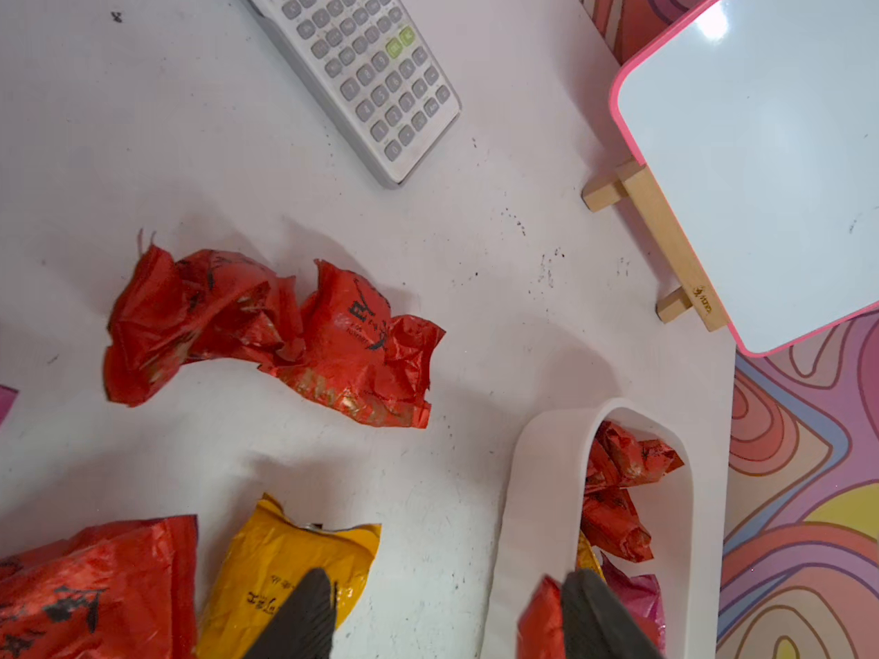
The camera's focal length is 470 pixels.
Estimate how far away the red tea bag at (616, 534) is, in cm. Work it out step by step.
Actual size ~ 5.5 cm
Endpoints: (595, 492), (630, 561)
Size in the image = sqrt((630 - 595)**2 + (561 - 492)**2) = 77 px
Distance from the camera = focal length * actual size / size in the image = 470 * 5.5 / 77 = 33.6 cm
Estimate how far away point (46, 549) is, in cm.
14.7
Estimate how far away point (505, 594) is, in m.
0.277
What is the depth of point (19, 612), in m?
0.131
